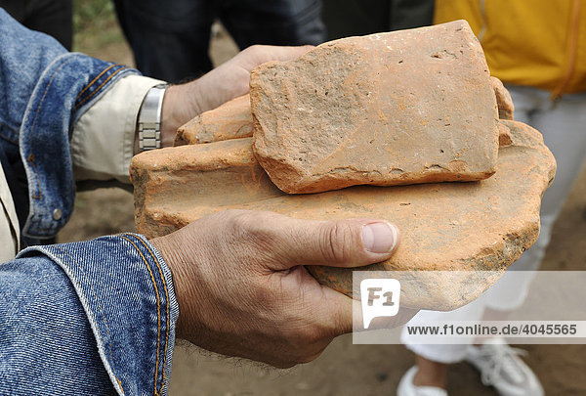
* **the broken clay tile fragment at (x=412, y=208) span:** 23.3cm
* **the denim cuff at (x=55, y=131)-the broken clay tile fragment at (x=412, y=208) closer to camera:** The broken clay tile fragment
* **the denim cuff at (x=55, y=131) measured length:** 12.3cm
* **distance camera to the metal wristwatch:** 56.3cm
